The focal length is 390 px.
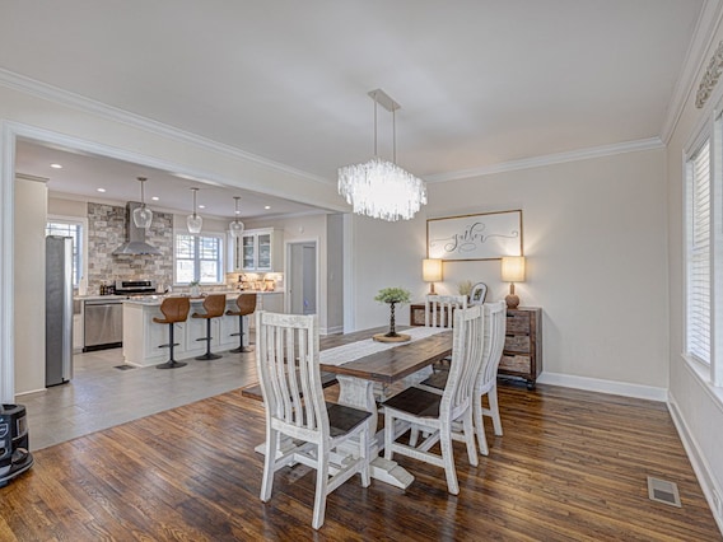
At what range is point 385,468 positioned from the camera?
2408mm

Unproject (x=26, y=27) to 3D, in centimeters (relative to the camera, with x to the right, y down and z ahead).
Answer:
(-185, -134, 209)

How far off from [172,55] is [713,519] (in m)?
3.95

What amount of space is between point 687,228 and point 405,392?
242cm

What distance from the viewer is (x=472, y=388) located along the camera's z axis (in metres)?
2.66

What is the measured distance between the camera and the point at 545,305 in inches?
182

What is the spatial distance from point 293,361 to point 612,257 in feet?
12.4

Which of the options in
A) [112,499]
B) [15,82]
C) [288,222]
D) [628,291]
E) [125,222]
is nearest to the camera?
[112,499]

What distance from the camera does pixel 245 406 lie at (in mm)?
3747

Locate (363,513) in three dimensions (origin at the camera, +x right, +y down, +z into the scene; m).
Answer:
(0.01, 1.29, 2.09)

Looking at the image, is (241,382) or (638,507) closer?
(638,507)

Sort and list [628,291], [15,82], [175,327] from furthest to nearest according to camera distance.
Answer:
[175,327] → [628,291] → [15,82]

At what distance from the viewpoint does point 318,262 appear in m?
8.07

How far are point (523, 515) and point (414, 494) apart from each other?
0.57 metres

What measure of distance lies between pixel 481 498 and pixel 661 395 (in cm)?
287

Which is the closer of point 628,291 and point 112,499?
point 112,499

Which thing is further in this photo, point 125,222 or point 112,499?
point 125,222

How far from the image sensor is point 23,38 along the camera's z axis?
2193 millimetres

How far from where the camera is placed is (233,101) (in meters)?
3.04

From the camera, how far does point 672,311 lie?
3733 mm

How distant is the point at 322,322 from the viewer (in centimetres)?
797

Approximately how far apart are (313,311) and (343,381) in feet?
19.9

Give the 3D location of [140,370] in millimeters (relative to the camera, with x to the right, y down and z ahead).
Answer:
(-2879, 1302, 5000)
